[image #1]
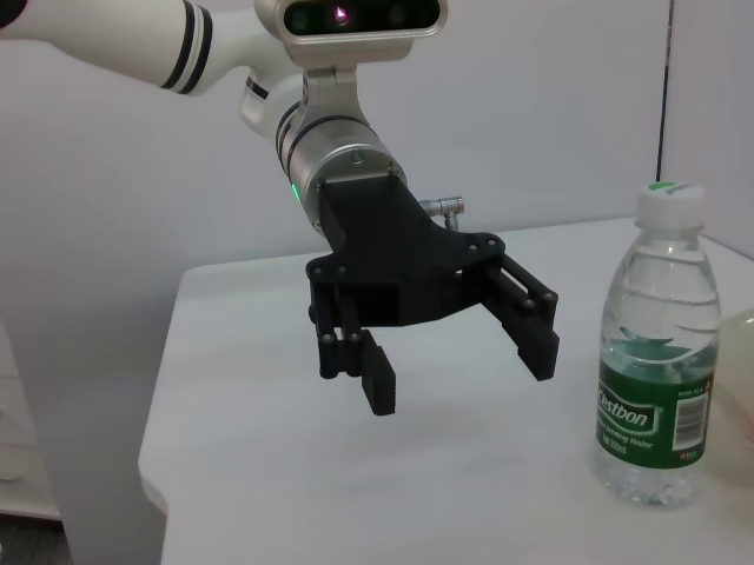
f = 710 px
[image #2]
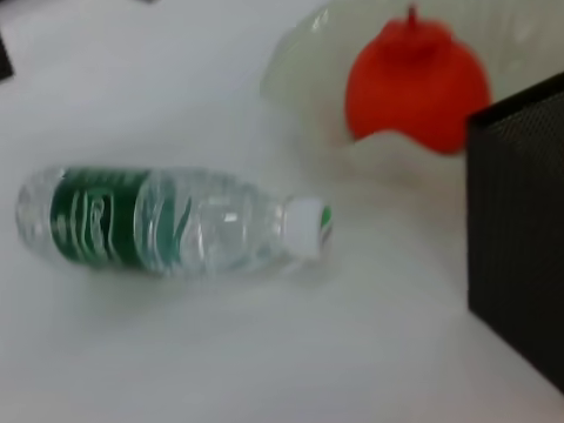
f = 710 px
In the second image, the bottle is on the left.
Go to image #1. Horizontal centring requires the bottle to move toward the left.
